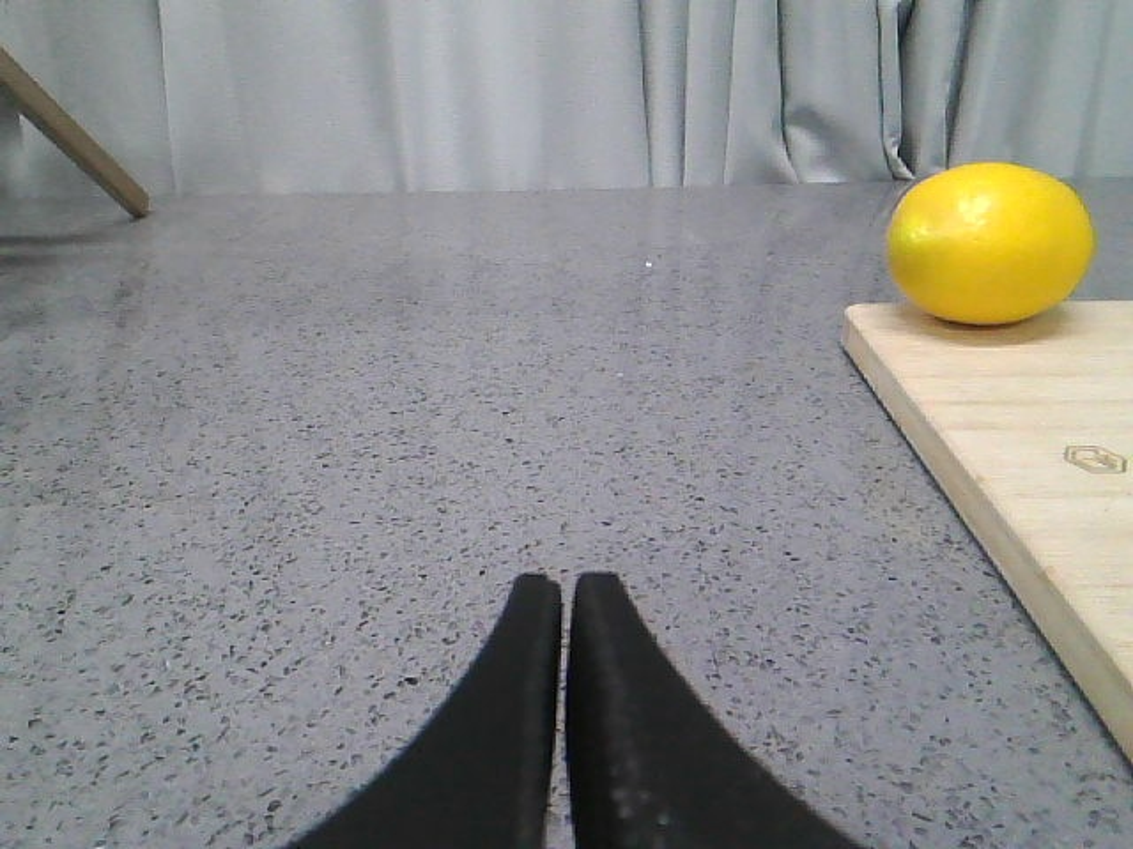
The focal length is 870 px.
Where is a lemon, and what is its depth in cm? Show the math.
Location: (990, 243)
Endpoints: (991, 163), (991, 324)
Size in the image = 324 - 163 = 161 px
Actual size ≈ 6.3 cm
Distance = focal length · actual size / size in the image = 870 · 6.3 / 161 = 34.0 cm
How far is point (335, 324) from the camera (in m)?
0.442
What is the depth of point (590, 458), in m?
0.312
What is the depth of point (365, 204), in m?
0.670
